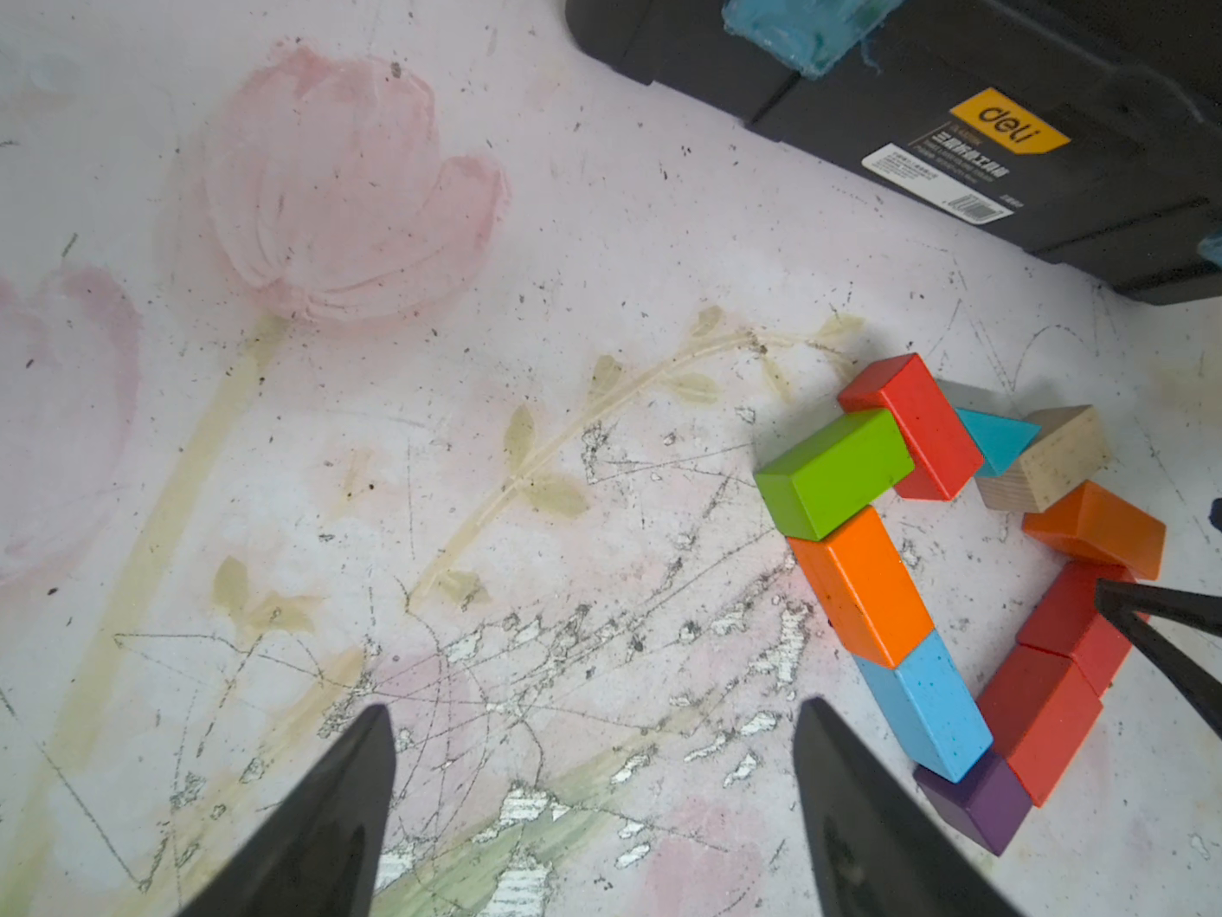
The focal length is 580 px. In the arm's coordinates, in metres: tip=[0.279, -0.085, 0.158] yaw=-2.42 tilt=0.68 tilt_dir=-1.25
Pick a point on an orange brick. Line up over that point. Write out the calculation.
Orange brick: pixel (865, 589)
Going straight down, the gripper lands at: (488, 598)
Gap right in the image ≈ 0.155 m
Gap up in the image ≈ -0.001 m
Image right, in the arm's axes = (cos(yaw), sin(yaw)) = (cos(-2.42), sin(-2.42)) = (-0.751, -0.661)
Image up, in the arm's axes = (-sin(yaw), cos(yaw)) = (0.661, -0.751)
Move = gap right × image right + gap up × image up = 0.155 × (-0.751, -0.661) + (-0.001) × (0.661, -0.751) = (-0.117, -0.102) m
Goal = tip + move = (0.279, -0.085) + (-0.117, -0.102) = (0.162, -0.187) m
Distance to move = √((-0.117)² + (-0.102)²) = 0.155 m
Already lined up (within 0.02 m)? 0.155 ≥ 0.02, so no
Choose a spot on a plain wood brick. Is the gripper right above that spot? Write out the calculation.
Plain wood brick: pixel (1053, 457)
Going straight down, the gripper lands at: (488, 598)
Gap right in the image ≈ 0.271 m
Gap up in the image ≈ 0.053 m
Image right, in the arm's axes = (cos(yaw), sin(yaw)) = (cos(-2.42), sin(-2.42)) = (-0.751, -0.661)
Image up, in the arm's axes = (-sin(yaw), cos(yaw)) = (0.661, -0.751)
Move = gap right × image right + gap up × image up = 0.271 × (-0.751, -0.661) + 0.053 × (0.661, -0.751) = (-0.168, -0.219) m
Goal = tip + move = (0.279, -0.085) + (-0.168, -0.219) = (0.111, -0.304) m
Distance to move = √((-0.168)² + (-0.219)²) = 0.276 m
Lined up (within 0.02 m)? 0.276 ≥ 0.02, so no
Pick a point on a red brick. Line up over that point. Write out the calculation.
Red brick: pixel (913, 426)
Going straight down, the gripper lands at: (488, 598)
Gap right in the image ≈ 0.185 m
Gap up in the image ≈ 0.065 m
Image right, in the arm's axes = (cos(yaw), sin(yaw)) = (cos(-2.42), sin(-2.42)) = (-0.751, -0.661)
Image up, in the arm's axes = (-sin(yaw), cos(yaw)) = (0.661, -0.751)
Move = gap right × image right + gap up × image up = 0.185 × (-0.751, -0.661) + 0.065 × (0.661, -0.751) = (-0.096, -0.171) m
Goal = tip + move = (0.279, -0.085) + (-0.096, -0.171) = (0.183, -0.256) m
Distance to move = √((-0.096)² + (-0.171)²) = 0.196 m
Already lined up (within 0.02 m)? 0.196 ≥ 0.02, so no
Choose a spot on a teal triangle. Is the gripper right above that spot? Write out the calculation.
Teal triangle: pixel (995, 437)
Going straight down, the gripper lands at: (488, 598)
Gap right in the image ≈ 0.234 m
Gap up in the image ≈ 0.062 m
Image right, in the arm's axes = (cos(yaw), sin(yaw)) = (cos(-2.42), sin(-2.42)) = (-0.751, -0.661)
Image up, in the arm's axes = (-sin(yaw), cos(yaw)) = (0.661, -0.751)
Move = gap right × image right + gap up × image up = 0.234 × (-0.751, -0.661) + 0.062 × (0.661, -0.751) = (-0.135, -0.201) m
Goal = tip + move = (0.279, -0.085) + (-0.135, -0.201) = (0.144, -0.286) m
Distance to move = √((-0.135)² + (-0.201)²) = 0.242 m
Lined up (within 0.02 m)? 0.242 ≥ 0.02, so no
